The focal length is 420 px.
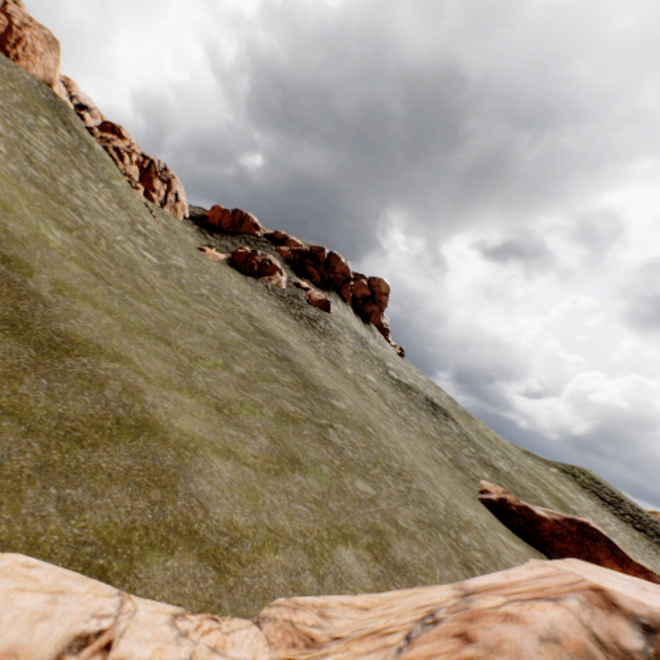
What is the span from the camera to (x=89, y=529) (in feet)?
24.3

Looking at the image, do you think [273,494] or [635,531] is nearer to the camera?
[273,494]

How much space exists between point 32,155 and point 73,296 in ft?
47.7

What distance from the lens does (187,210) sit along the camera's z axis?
176 feet

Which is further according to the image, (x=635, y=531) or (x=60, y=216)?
(x=635, y=531)

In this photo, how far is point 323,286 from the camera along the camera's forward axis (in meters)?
51.9

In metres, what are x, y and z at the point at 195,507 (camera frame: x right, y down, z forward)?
(-3.09, 4.04, 9.38)

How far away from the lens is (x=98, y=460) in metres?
8.87

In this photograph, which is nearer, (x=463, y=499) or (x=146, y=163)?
(x=463, y=499)

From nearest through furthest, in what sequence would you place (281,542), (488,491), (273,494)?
(281,542) → (273,494) → (488,491)

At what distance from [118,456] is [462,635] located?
299 inches

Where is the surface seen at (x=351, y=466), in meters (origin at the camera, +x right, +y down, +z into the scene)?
(0.83, 5.65, 17.43)

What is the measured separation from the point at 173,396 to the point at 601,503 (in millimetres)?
61066

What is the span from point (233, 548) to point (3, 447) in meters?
5.07

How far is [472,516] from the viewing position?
22.1 m

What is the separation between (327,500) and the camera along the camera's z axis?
14.1 metres

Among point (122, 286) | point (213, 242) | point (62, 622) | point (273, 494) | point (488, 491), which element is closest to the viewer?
point (62, 622)

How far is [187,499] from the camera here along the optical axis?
371 inches

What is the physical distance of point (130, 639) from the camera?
223 inches

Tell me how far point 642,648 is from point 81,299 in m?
15.7

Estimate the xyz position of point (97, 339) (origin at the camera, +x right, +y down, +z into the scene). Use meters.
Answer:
(-7.15, 0.29, 12.63)

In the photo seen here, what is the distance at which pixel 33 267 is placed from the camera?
1321 centimetres

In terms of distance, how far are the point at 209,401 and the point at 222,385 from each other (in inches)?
81.3
